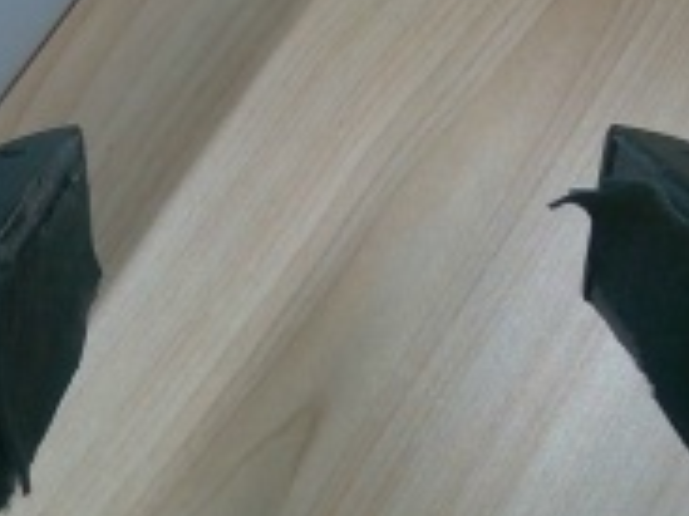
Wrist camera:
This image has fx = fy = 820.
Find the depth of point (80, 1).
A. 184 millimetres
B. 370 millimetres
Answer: A
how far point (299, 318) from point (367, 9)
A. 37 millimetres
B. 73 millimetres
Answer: B
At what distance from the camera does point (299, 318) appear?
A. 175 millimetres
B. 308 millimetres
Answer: A
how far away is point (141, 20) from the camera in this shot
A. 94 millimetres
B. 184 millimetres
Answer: B
